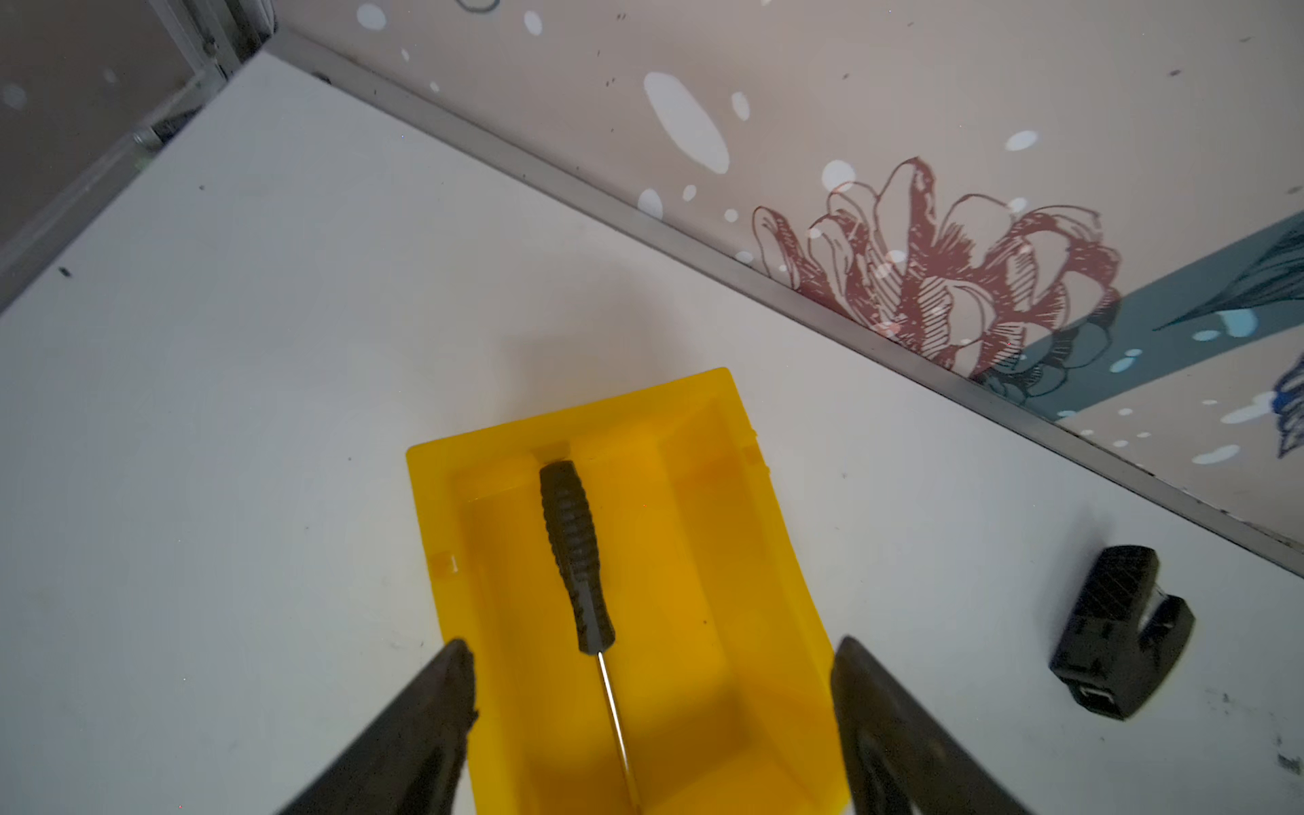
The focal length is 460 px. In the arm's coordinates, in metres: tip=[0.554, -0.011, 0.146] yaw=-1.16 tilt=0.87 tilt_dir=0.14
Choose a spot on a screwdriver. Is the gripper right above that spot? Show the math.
Screwdriver: pixel (568, 519)
Where the gripper would land: (557, 618)
Gap right in the picture ≈ -0.004 m
Gap up in the picture ≈ 0.037 m
Picture right, in the arm's axes = (cos(yaw), sin(yaw)) = (cos(-1.16), sin(-1.16)) = (0.399, -0.917)
Picture up, in the arm's axes = (-sin(yaw), cos(yaw)) = (0.917, 0.399)
Move = gap right · picture right + gap up · picture up = -0.004 · (0.399, -0.917) + 0.037 · (0.917, 0.399) = (0.032, 0.018) m
Goal = tip + move = (0.554, -0.011) + (0.032, 0.018) = (0.586, 0.007) m
Distance to move = √(0.032² + 0.018²) = 0.037 m
Lined up (within 0.02 m)? 0.037 ≥ 0.02, so no
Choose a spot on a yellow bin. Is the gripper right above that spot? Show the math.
Yellow bin: pixel (722, 652)
Where the gripper would land: (557, 618)
Gap right in the picture ≈ 0.080 m
Gap up in the picture ≈ -0.016 m
Picture right, in the arm's axes = (cos(yaw), sin(yaw)) = (cos(-1.16), sin(-1.16)) = (0.399, -0.917)
Picture up, in the arm's axes = (-sin(yaw), cos(yaw)) = (0.917, 0.399)
Move = gap right · picture right + gap up · picture up = 0.080 · (0.399, -0.917) + (-0.016) · (0.917, 0.399) = (0.017, -0.080) m
Goal = tip + move = (0.554, -0.011) + (0.017, -0.080) = (0.571, -0.091) m
Distance to move = √(0.017² + (-0.080)²) = 0.082 m
Lined up (within 0.02 m)? 0.082 ≥ 0.02, so no
